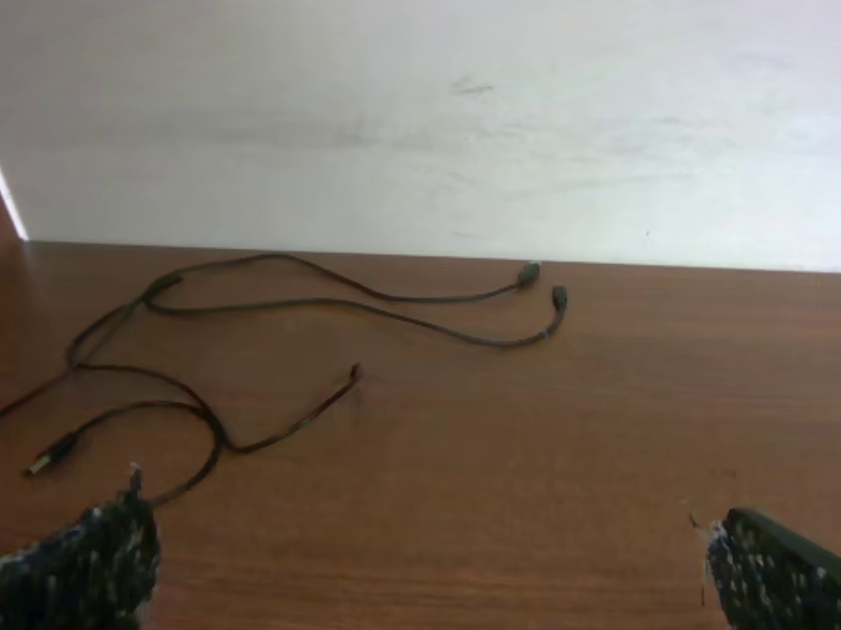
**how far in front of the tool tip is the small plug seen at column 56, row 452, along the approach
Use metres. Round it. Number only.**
0.22

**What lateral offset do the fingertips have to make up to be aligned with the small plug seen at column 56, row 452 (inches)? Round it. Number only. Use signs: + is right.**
-10

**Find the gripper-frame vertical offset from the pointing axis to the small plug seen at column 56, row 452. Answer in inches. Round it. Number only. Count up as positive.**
-6

